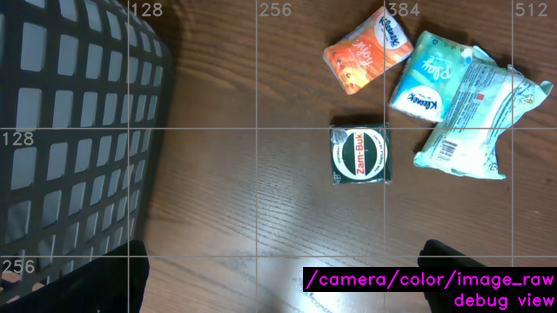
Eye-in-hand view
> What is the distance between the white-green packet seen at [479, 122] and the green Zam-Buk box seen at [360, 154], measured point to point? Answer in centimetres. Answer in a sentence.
The white-green packet seen at [479, 122] and the green Zam-Buk box seen at [360, 154] sit about 11.0cm from each other.
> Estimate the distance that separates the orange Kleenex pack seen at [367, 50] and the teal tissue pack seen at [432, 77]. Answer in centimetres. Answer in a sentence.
From the orange Kleenex pack seen at [367, 50] to the teal tissue pack seen at [432, 77] it is 6.6cm.
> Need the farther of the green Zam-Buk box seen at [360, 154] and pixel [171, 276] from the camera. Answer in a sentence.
In terms of distance to the camera, between the green Zam-Buk box seen at [360, 154] and pixel [171, 276] the larger belongs to pixel [171, 276].
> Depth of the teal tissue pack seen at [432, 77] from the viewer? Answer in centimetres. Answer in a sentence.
Looking through the camera, the teal tissue pack seen at [432, 77] is about 26.7cm away.
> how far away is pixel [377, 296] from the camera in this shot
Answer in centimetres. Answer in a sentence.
Pixel [377, 296] lies at roughly 34.1cm from the camera.
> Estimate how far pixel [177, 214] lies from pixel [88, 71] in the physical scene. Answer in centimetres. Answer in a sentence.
As the crow flies, pixel [88, 71] to pixel [177, 214] is 22.1cm.
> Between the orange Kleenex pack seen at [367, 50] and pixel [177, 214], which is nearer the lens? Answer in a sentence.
Comparing how far pixel [177, 214] and the orange Kleenex pack seen at [367, 50] are from the camera, the nearer is the orange Kleenex pack seen at [367, 50].
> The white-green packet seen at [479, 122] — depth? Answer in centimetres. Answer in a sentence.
From the lens, the white-green packet seen at [479, 122] is about 25.9cm away.
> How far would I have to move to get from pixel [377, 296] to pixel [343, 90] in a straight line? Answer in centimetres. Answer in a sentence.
Measured point to point, pixel [377, 296] and pixel [343, 90] are 24.9cm apart.
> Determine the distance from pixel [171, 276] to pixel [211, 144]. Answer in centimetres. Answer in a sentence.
A straight line from pixel [171, 276] to pixel [211, 144] would be 19.5cm long.
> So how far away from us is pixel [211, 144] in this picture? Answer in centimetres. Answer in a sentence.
From the viewpoint of this photo, pixel [211, 144] is 34.8cm away.
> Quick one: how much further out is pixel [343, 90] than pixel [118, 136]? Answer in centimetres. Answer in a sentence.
With pixel [118, 136] set to zero depth, pixel [343, 90] sits at 6.2cm.
